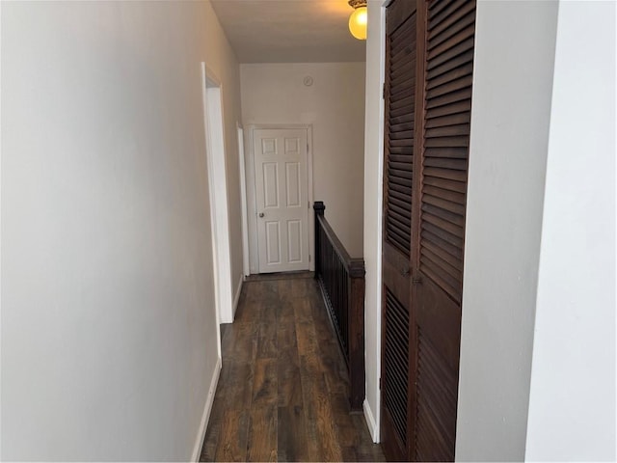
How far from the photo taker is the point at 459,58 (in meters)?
1.24

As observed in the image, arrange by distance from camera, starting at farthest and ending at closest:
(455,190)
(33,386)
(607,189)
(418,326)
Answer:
(418,326) → (455,190) → (33,386) → (607,189)

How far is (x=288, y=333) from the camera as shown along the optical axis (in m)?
3.87

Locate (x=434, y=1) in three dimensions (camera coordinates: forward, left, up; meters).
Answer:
(1.41, -0.39, 0.72)

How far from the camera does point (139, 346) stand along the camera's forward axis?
145 cm

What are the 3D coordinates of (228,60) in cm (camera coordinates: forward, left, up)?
(442, 78, 169)

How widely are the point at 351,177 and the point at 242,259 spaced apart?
175cm

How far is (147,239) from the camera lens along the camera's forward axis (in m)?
1.58

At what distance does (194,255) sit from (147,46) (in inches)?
46.0

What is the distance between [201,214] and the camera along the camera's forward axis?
279 cm

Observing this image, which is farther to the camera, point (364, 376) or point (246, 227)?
point (246, 227)

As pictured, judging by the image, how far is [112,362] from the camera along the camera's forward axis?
47.6 inches

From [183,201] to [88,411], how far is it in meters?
1.34

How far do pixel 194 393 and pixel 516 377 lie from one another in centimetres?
184

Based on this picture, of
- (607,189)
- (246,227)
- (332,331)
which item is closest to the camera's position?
(607,189)

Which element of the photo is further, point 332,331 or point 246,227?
point 246,227

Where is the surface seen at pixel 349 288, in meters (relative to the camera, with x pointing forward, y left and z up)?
(2.62, -0.24, -0.33)

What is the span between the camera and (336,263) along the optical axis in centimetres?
340

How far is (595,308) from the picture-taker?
0.69 meters

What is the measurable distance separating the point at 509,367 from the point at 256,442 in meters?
1.91

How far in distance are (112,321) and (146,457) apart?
58 centimetres

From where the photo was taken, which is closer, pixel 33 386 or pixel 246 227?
pixel 33 386

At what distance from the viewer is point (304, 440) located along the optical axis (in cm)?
246
